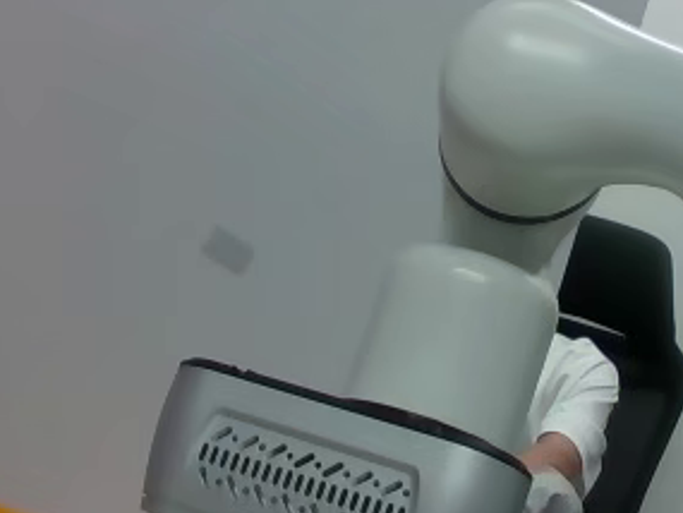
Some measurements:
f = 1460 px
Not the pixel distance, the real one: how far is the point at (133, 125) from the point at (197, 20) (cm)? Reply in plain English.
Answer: The Euclidean distance from the point at (133, 125) to the point at (197, 20) measures 7.7 cm.
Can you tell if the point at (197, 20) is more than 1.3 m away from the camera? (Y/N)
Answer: N
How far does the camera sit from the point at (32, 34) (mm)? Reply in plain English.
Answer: In camera coordinates, the point at (32, 34) has a depth of 920 mm.
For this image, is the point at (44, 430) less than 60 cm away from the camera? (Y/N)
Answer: N
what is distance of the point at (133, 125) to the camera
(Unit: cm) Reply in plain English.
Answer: From where the picture was taken, the point at (133, 125) is about 91.3 cm away.
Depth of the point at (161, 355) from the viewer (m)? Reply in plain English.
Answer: Looking through the camera, the point at (161, 355) is about 0.910 m away.
